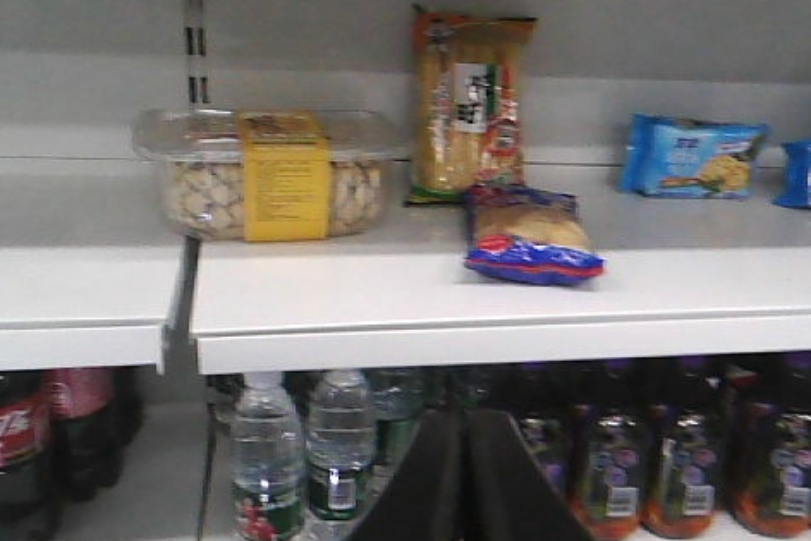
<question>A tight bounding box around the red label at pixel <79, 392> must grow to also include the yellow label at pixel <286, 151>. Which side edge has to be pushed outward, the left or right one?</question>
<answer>right</answer>
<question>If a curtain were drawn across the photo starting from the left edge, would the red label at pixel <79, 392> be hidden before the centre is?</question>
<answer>yes</answer>
